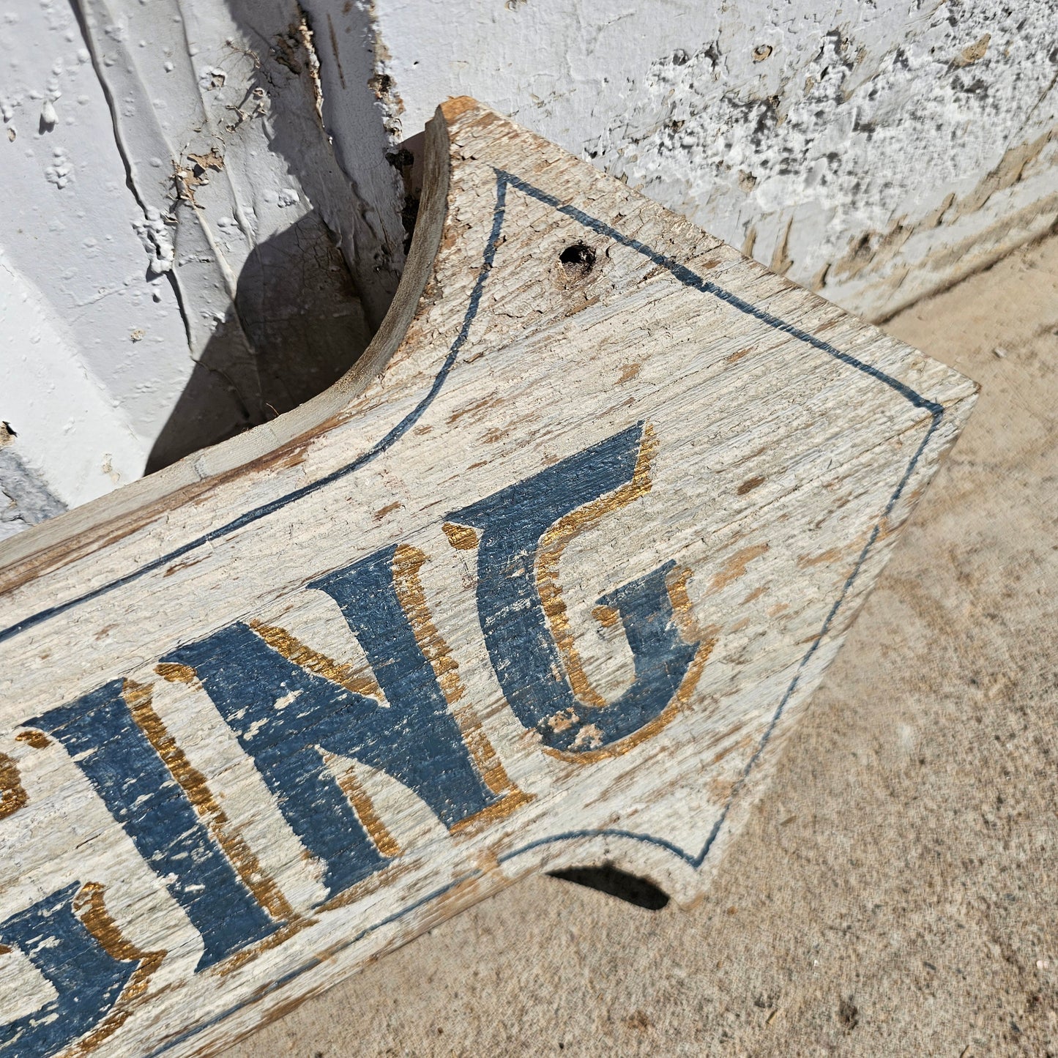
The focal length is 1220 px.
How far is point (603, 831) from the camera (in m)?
0.472
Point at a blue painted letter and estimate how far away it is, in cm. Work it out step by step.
Pixel: (342, 722)
Edge pixels: (247, 627), (449, 826)
Size in pixels = sqrt((449 - 247)^2 + (826 - 627)^2) = 284 px
Real size: about 9.5 cm
Depth = focal length * real size / size in pixels = 1220 * 9.5 / 284 = 40.8 cm
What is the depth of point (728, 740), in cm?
47.8
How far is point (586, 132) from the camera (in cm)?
46.6
